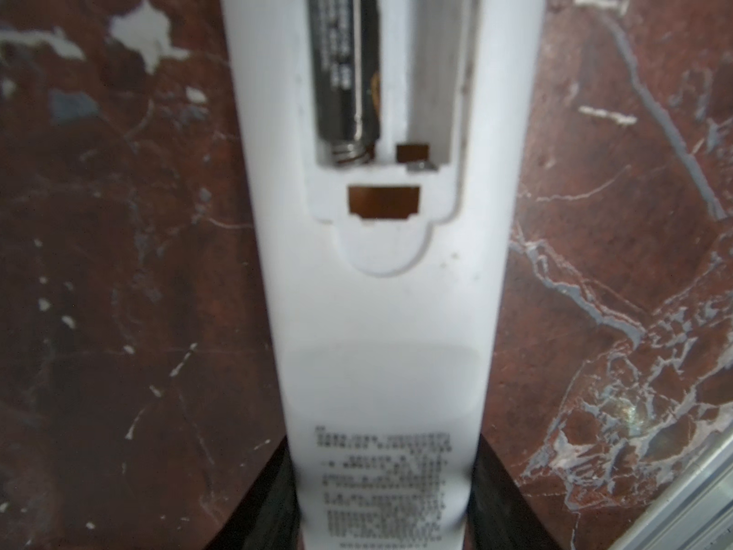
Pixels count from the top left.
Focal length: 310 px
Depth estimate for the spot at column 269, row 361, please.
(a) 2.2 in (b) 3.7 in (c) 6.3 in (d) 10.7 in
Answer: b
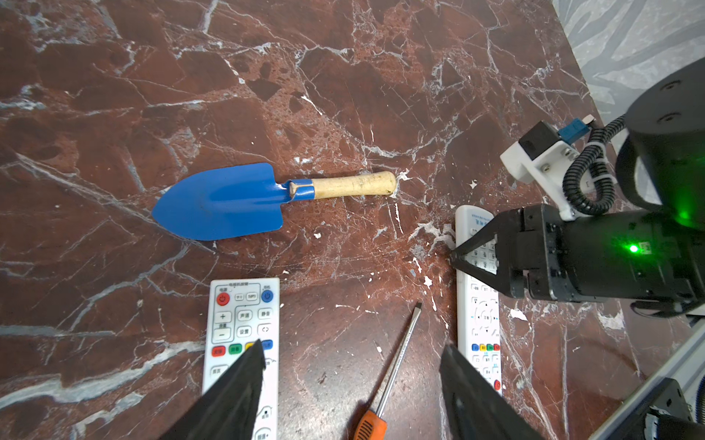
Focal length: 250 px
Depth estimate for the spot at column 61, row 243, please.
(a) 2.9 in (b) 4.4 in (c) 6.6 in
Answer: c
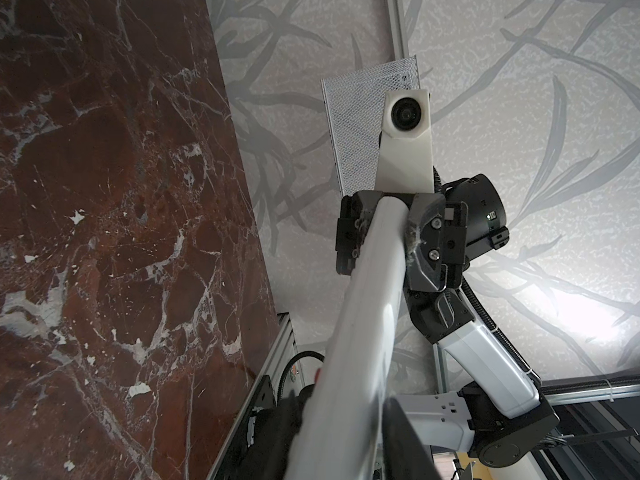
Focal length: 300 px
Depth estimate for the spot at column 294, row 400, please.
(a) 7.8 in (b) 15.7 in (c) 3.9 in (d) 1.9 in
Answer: c
